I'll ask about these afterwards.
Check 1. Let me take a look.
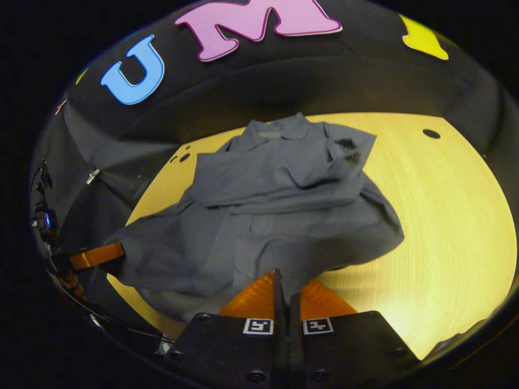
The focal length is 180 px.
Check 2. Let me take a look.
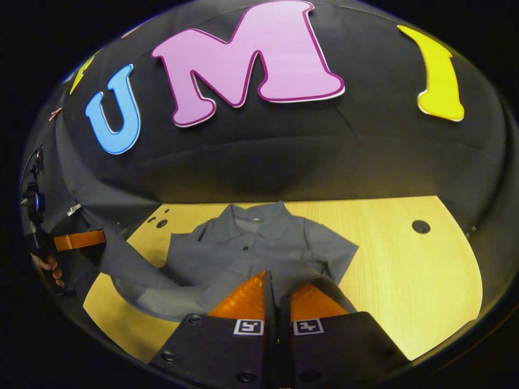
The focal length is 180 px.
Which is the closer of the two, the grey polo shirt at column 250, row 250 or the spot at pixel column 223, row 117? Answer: The spot at pixel column 223, row 117.
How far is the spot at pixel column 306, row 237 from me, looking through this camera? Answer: 38.1 centimeters.
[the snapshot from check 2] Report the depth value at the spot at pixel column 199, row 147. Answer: 40.5 centimeters.
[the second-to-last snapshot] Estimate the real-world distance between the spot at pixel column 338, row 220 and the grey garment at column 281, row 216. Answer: 9.7 centimeters.
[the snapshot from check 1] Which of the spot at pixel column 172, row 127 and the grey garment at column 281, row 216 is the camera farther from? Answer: The spot at pixel column 172, row 127.
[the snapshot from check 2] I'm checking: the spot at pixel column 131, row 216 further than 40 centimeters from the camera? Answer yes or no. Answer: Yes.
